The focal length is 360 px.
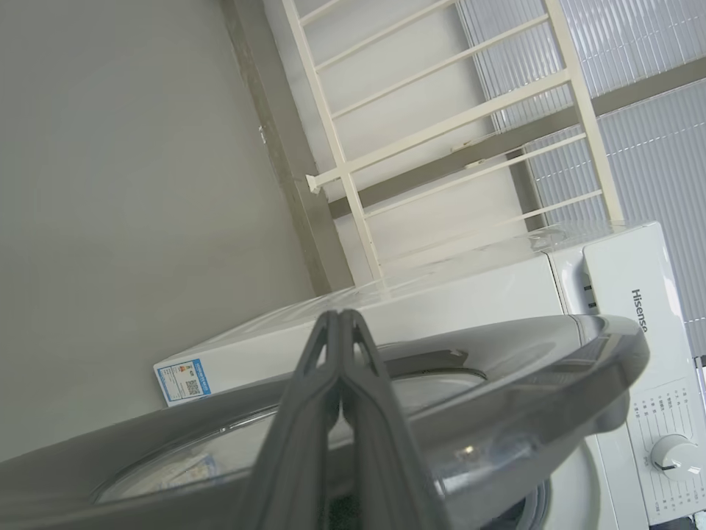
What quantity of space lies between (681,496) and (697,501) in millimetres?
22

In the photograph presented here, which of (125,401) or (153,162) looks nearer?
(125,401)

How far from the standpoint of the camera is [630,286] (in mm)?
375

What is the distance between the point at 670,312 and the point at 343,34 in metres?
1.11

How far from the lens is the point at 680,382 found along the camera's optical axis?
0.38 m

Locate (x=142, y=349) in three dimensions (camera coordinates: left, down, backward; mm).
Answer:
(369, 148, -616)

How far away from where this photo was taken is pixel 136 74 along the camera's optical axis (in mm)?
753

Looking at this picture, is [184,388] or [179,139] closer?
[184,388]

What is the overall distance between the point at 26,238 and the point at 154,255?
0.21 m

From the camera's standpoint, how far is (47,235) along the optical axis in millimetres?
518

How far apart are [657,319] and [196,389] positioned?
658 millimetres

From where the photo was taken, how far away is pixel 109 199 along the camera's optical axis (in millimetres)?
627

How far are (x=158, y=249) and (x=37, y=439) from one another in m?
0.36

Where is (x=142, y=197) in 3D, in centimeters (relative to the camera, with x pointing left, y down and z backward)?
(41.8, -13.3, -69.1)

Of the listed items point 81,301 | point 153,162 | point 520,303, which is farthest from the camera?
point 153,162

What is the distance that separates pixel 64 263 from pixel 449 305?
1.877 feet

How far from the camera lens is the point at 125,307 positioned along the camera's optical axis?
0.60 m

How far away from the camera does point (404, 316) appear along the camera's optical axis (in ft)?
1.49

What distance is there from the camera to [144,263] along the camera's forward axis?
0.66 metres

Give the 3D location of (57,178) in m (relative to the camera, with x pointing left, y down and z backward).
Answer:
(0.479, -0.140, -0.553)

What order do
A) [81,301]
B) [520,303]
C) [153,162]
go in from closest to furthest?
1. [520,303]
2. [81,301]
3. [153,162]

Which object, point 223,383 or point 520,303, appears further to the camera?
point 223,383

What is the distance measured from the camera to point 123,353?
0.58 m
